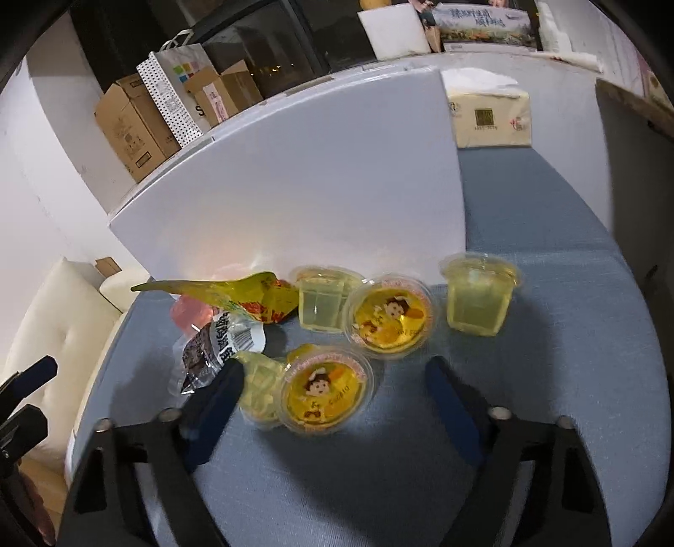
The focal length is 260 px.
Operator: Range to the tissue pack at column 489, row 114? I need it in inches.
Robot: 8.1 inches
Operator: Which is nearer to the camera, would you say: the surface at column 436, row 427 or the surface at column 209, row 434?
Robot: the surface at column 209, row 434
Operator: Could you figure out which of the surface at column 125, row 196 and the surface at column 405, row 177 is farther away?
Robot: the surface at column 125, row 196
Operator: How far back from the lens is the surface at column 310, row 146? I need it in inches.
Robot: 3.9 inches
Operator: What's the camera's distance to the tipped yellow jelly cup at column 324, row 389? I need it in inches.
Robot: 4.2 inches
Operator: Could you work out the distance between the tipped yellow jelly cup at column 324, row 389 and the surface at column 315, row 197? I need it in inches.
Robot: 3.5 inches
